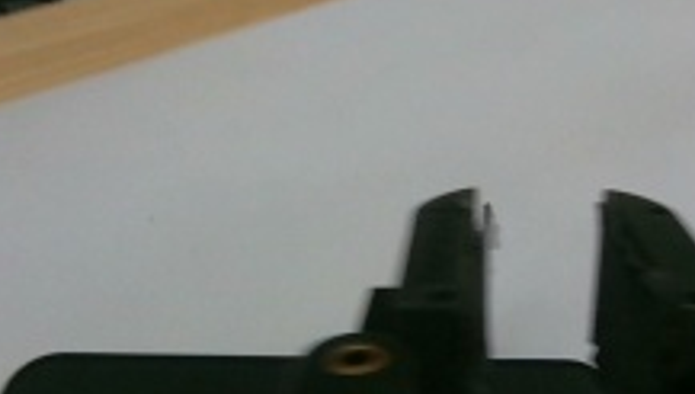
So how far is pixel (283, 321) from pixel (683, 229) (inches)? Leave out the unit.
5.8
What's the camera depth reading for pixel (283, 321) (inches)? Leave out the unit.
8.5
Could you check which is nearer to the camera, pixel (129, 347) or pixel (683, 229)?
pixel (683, 229)
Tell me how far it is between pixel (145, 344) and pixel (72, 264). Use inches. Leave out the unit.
1.7
